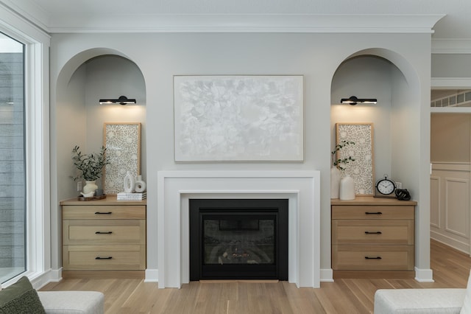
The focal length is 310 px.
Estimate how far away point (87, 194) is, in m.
3.489
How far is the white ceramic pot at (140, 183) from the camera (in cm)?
359.8
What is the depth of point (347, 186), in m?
3.482
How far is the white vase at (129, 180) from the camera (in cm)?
348.4
